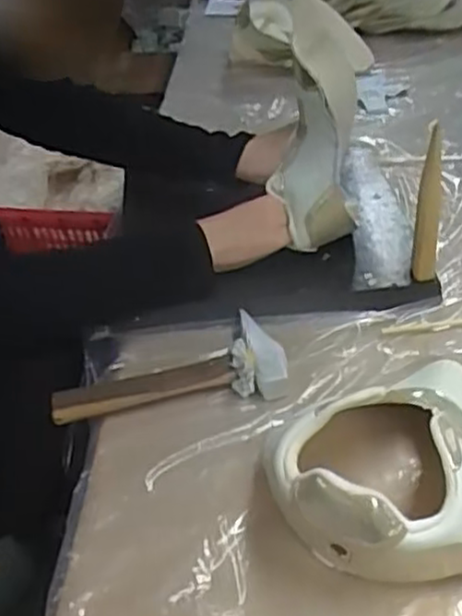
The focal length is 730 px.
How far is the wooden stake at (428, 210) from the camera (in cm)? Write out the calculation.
Edge pixels: (436, 120), (422, 282)
Physical span across the line of sight: about 14.6 cm
Span in the image = sqrt((436 - 422)^2 + (282 - 120)^2) = 163 px
Depth = focal length * physical span / span in the image = 730 * 14.6 / 163 = 65.4 cm
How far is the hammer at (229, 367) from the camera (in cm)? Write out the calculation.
Edge pixels: (52, 396), (287, 368)
Physical span across the line of sight: about 19.6 cm
Span in the image = sqrt((287 - 52)^2 + (396 - 368)^2) = 237 px
Depth = focal length * physical span / span in the image = 730 * 19.6 / 237 = 60.4 cm
